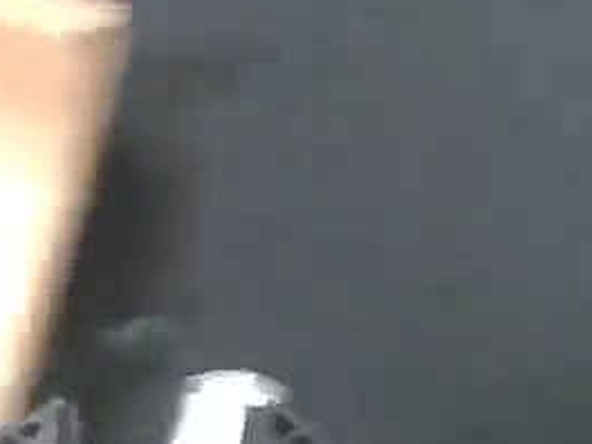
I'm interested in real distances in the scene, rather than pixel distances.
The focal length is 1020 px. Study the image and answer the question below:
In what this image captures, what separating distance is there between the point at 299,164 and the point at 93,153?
56 mm

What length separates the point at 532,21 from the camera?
307 millimetres

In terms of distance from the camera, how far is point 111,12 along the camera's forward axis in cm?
27.9

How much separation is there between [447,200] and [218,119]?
66 mm

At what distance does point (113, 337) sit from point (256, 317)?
0.038 metres

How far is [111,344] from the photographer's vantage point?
0.835 feet

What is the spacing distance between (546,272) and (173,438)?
4.39 inches

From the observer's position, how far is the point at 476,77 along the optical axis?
0.299 meters

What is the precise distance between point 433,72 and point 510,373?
86 millimetres

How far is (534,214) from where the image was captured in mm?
292

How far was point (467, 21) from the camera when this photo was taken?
0.994 feet

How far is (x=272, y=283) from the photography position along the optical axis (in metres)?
0.269

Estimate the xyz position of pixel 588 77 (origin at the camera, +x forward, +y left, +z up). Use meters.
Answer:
(0.307, -0.082, 0.041)

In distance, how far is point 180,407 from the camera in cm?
25.5

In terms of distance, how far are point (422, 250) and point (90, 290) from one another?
90mm

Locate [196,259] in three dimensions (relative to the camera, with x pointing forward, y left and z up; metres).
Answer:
(0.266, 0.026, -0.010)

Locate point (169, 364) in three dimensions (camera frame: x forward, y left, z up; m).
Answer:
(0.257, 0.032, -0.036)

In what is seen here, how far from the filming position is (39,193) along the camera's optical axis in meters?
0.259
